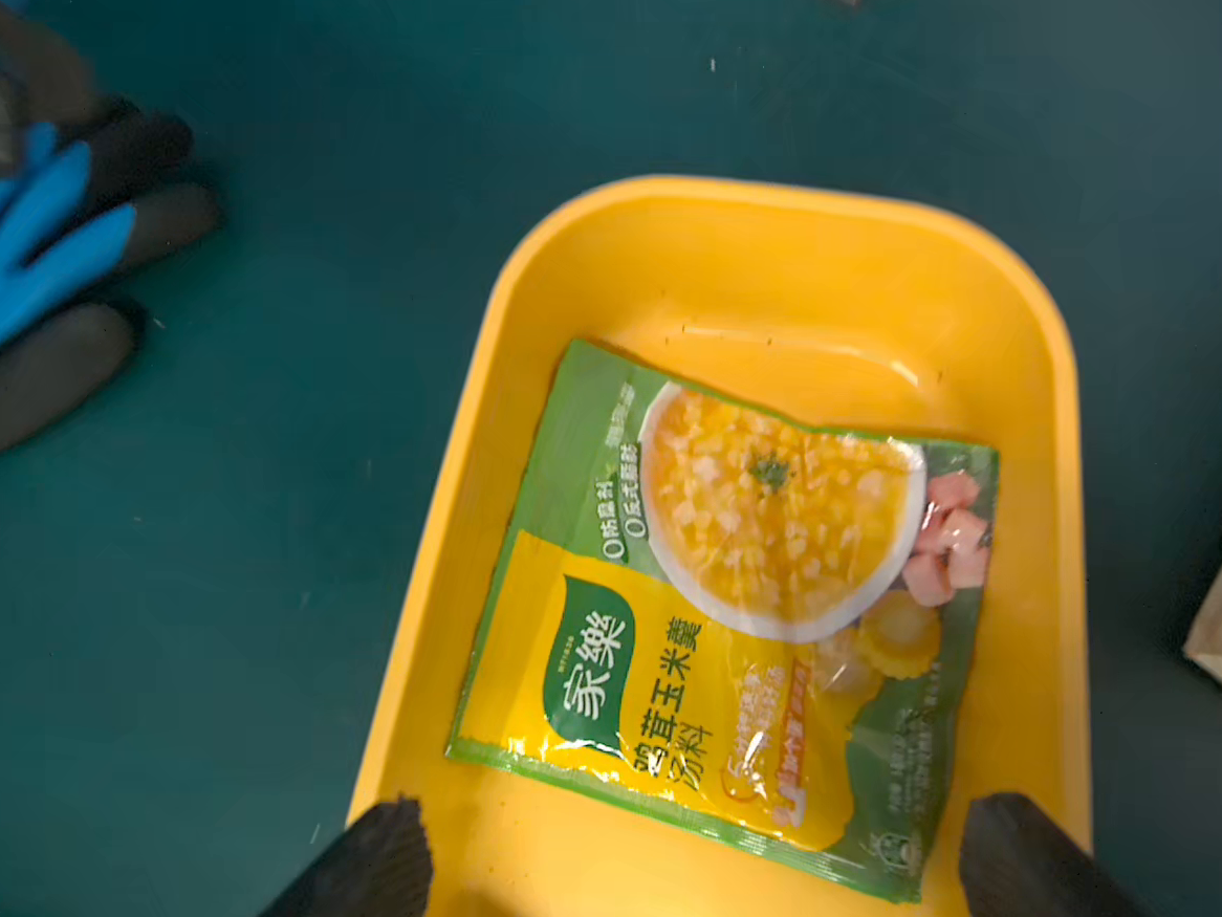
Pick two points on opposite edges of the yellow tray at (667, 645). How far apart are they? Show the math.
True size ≈ 17.8 cm
Edges: (394, 645), (1084, 645)
Apparent size = 1084 − 394 = 690 px
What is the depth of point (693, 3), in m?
0.345
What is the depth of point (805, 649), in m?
0.223
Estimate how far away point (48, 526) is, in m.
0.268
